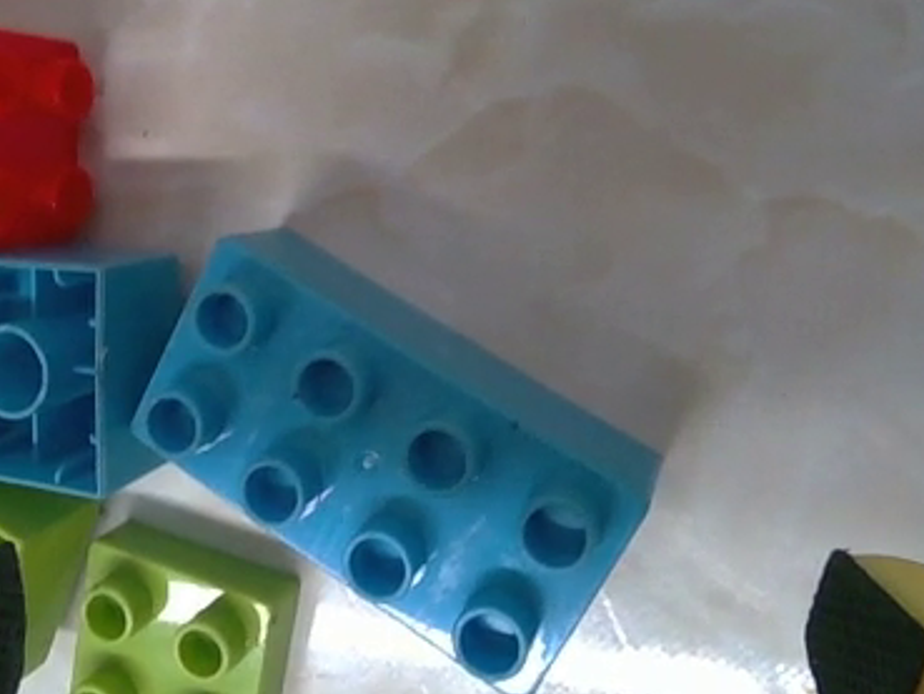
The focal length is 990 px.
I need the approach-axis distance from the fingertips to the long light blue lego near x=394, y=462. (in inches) 1.2 inches.
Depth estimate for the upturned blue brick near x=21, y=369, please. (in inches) 5.5 inches.
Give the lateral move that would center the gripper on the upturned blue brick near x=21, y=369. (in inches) 2.2 inches to the left.
